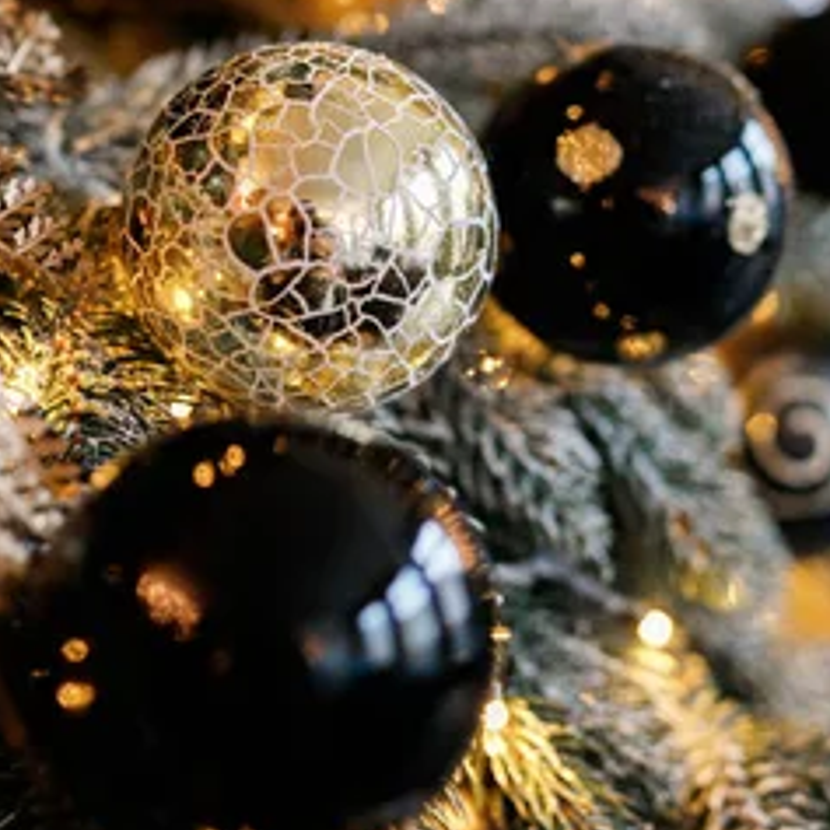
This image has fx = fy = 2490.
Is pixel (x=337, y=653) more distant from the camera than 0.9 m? no
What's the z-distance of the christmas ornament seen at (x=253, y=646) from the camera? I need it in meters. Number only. 0.394
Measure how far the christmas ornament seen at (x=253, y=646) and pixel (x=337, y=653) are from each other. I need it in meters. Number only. 0.013
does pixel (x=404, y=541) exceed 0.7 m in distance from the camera no
